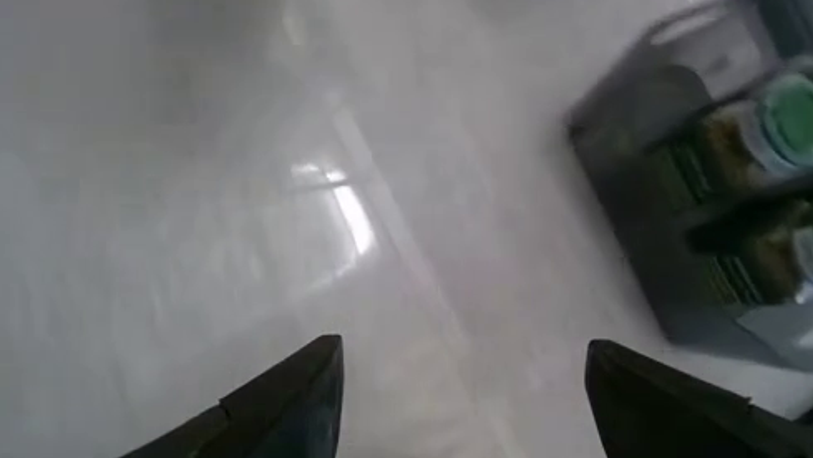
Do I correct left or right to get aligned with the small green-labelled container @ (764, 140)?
right
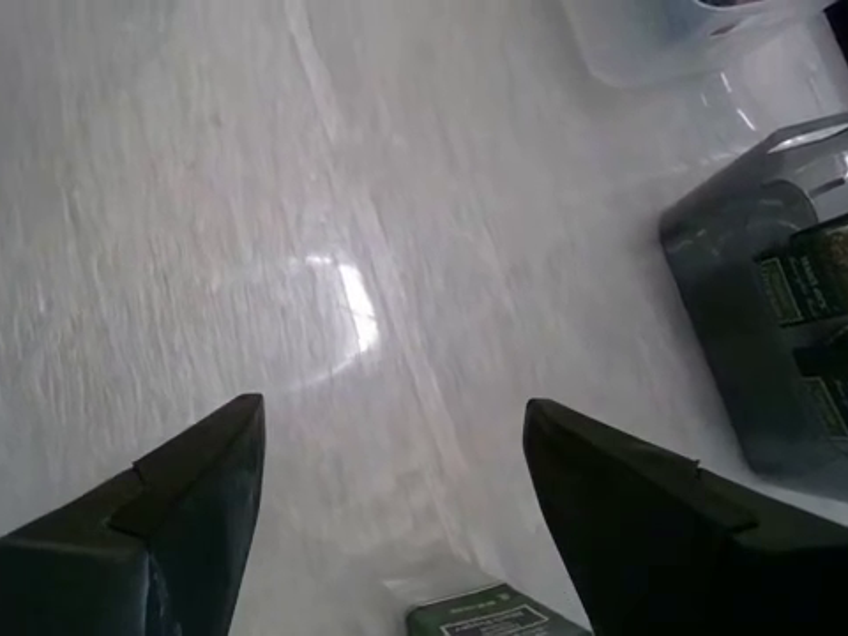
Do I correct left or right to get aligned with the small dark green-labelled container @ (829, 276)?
right
